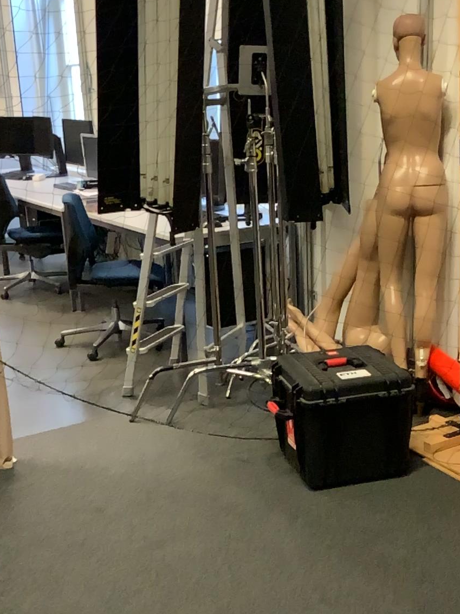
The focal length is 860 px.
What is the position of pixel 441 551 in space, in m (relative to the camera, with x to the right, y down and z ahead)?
(0.70, 0.81, 2.79)

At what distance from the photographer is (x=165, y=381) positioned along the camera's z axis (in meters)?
4.49

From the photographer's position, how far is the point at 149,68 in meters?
3.73

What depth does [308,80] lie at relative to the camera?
3.73 metres

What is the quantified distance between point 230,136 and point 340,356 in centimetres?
132

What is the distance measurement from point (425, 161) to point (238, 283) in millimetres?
1347

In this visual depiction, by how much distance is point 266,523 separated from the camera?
305 cm

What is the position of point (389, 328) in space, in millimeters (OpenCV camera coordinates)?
(747, 99, 4032)

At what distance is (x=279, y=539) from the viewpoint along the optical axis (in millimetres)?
2934

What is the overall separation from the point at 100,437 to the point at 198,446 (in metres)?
0.45

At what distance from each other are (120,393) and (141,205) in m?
0.99

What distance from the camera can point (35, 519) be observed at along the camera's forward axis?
3150 millimetres

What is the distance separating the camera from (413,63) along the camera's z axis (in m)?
3.77

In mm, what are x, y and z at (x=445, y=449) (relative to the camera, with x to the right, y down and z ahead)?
(872, 578, 3435)

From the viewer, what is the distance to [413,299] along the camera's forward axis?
3.90 meters

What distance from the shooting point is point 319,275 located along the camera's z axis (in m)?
4.62
